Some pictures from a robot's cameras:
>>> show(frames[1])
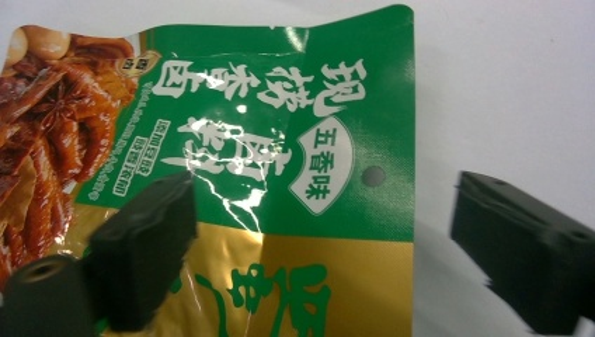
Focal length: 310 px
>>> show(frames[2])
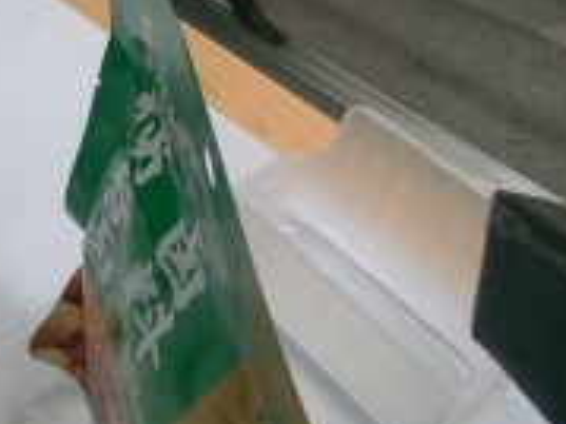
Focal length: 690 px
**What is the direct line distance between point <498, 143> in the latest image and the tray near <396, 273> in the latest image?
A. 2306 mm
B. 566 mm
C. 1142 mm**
C

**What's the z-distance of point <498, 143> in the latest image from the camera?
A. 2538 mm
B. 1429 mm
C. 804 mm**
B

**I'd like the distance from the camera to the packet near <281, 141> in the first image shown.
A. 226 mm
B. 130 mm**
B

